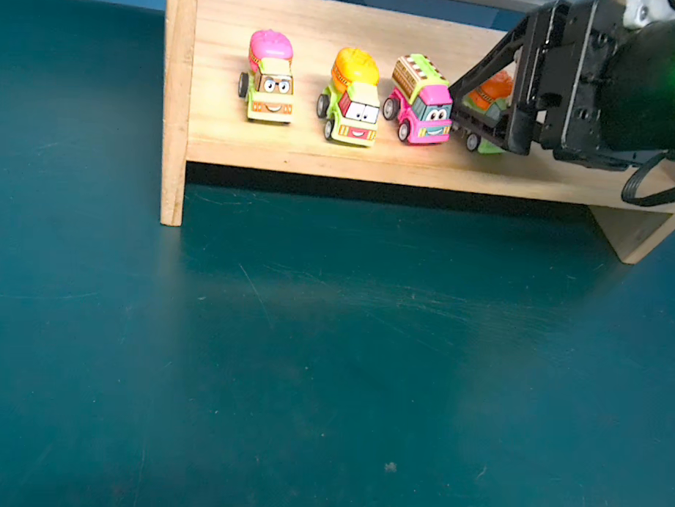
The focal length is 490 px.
1. What is the distance between the camera and the point at x=235, y=260, in millimetres?
327
2. From the camera's point of view, which is nearer: the point at x=14, y=154 or the point at x=354, y=470?
point at x=354, y=470
3. Give me the depth of the point at x=262, y=72. Measure in millimetres.
306
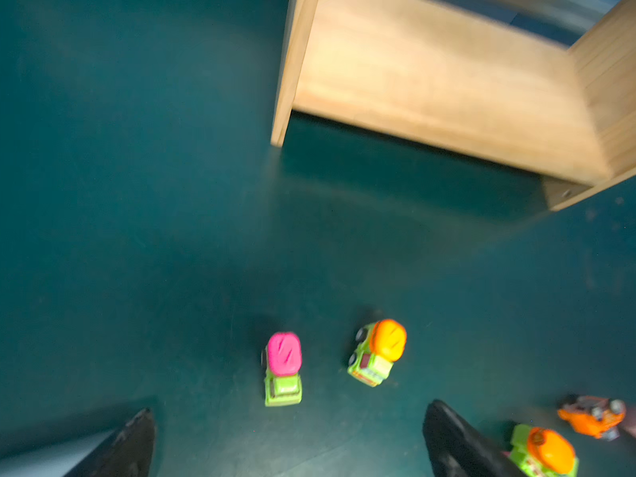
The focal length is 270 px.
4. What is the distance between the camera and the point at x=166, y=195, in millimetres?
243
5. From the camera's point of view, which is nearer: the point at x=5, y=233 or the point at x=536, y=139?
point at x=5, y=233
6. Give me the depth of the point at x=516, y=297. Measure in millimetres.
333
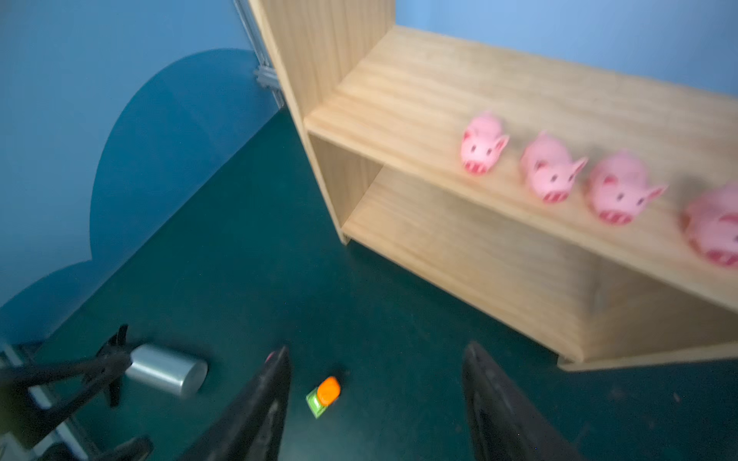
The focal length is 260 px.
7. What is the distance between the camera and the point at x=119, y=402, in millimetres?
402
8. Give me the depth of the point at x=85, y=174. Measure in millimetres.
457
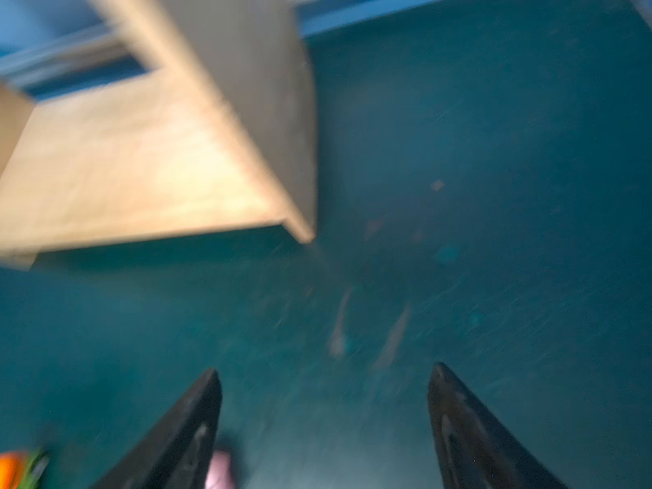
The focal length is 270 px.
9. What is the distance between the camera and the point at x=438, y=350, in millimetres?
230
10. Give me the depth of the point at x=306, y=378. Measure in millimetres.
245
